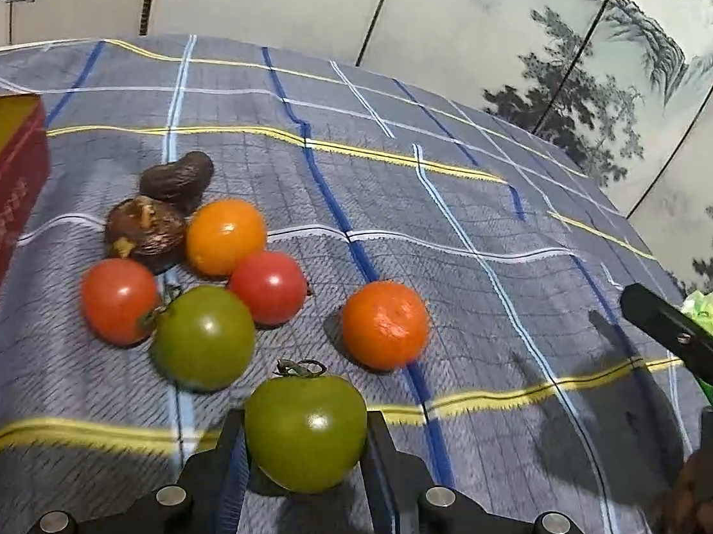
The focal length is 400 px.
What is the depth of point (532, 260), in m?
0.268
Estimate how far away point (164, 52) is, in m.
0.364
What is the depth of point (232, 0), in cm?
61.6
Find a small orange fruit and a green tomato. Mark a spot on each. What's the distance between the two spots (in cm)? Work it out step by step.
Small orange fruit: at (385, 322), depth ≈ 15.5 cm
Green tomato: at (203, 343), depth ≈ 12.3 cm
Offset across the image ≈ 6.5 cm
Depth offset = 15.5 - 12.3 = 3.2 cm
Straight-line distance = √(offset across the image² + depth offset²) = √(6.5² + 3.2²) = 7.2 cm
